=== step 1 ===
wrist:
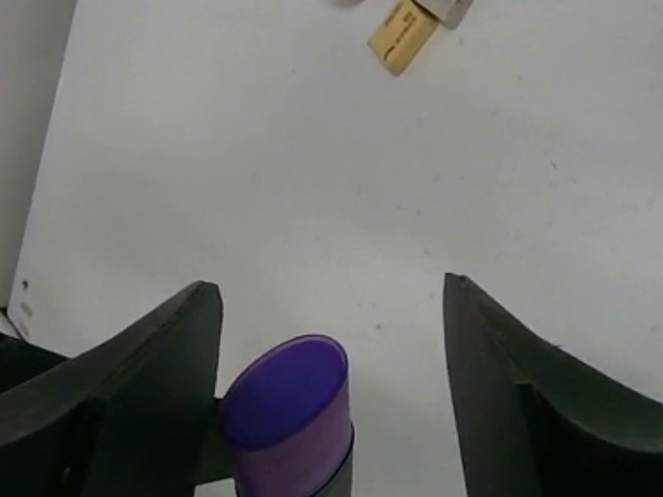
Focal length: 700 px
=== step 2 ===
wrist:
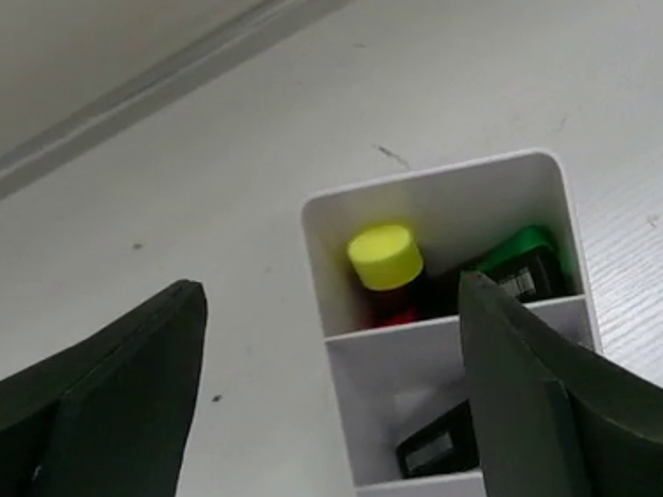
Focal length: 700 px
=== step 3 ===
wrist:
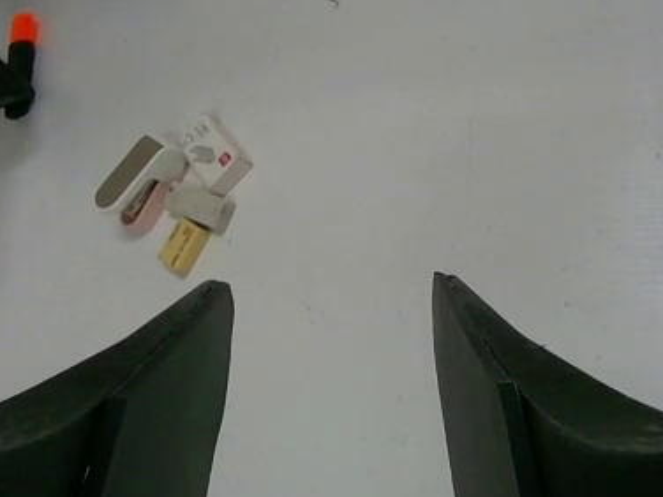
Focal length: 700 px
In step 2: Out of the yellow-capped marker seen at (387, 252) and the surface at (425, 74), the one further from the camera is the surface at (425, 74).
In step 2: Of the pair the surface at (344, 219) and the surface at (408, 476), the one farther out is the surface at (408, 476).
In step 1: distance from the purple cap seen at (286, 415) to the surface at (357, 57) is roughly 28.8 centimetres
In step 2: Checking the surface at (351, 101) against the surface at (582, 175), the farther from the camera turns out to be the surface at (351, 101).
